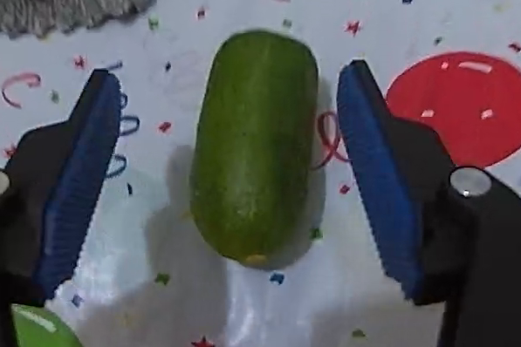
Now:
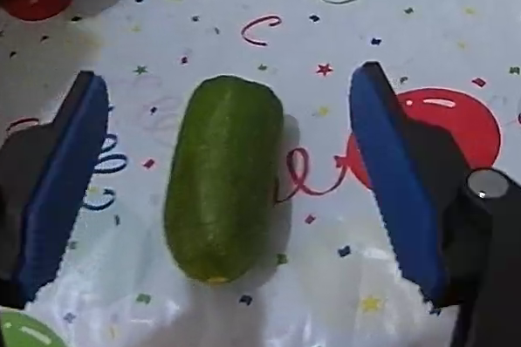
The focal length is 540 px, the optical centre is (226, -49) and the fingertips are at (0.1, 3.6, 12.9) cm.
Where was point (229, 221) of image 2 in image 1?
[271, 190]
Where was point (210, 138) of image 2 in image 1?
[251, 97]
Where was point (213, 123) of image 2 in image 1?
[253, 81]
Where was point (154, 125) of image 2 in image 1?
[170, 85]
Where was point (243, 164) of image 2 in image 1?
[284, 126]
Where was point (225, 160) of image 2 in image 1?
[265, 122]
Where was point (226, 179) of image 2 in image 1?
[266, 143]
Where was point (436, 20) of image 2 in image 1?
out of view
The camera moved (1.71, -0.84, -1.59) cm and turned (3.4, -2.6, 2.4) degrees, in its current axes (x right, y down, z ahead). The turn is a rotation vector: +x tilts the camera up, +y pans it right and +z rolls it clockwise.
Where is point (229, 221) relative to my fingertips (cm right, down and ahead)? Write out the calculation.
Match in image 1: (271, 190)
Lens distortion: noticeable, but triangulation still works here
With the camera's turn undone = (271, 190) rotated by (-3.4, 2.6, -2.4) degrees = (308, 228)
Shift in x = 308 − 229 = 79 px
Pixels from centre = 308 − 226 = 82 px
Depth = (focal length × move right − pixels from centre × move ahead) / shift = (540 × 1.71 − 82 × (-1.59)) / 79 = (923.4 − (-130.38)) / 79 = 1053.78 / 79 = 13.3 cm
Right of the camera ≈ 0.1 cm
Down from the camera ≈ 7.3 cm
Offset = (right, down, depth) − fingertips = (0.1, 7.3, 13.3) − (0.1, 3.6, 12.9) = (0.0, 3.7, 0.4) cm
Would closing now pinch that exact spot? no
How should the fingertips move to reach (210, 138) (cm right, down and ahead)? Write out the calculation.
Match in image 1: (251, 97)
Lens distortion: small
With the camera's turn undone = (251, 97) rotated by (-3.4, 2.6, -2.4) degrees = (283, 131)
Shift in x = 283 − 210 = 73 px
Pixels from centre = 283 − 226 = 57 px
Depth = (focal length × move right − pixels from centre × move ahead) / shift = (540 × 1.71 − 57 × (-1.59)) / 73 = (923.4 − (-90.63)) / 73 = 1014.03 / 73 = 13.9 cm
Right of the camera ≈ -0.4 cm
Down from the camera ≈ 5.0 cm
Offset = (right, down, depth) − fingertips = (-0.4, 5.0, 13.9) − (0.1, 3.6, 12.9) = (-0.5, 1.4, 1.0) cm
Would closing now pinch that exact spot? maybe
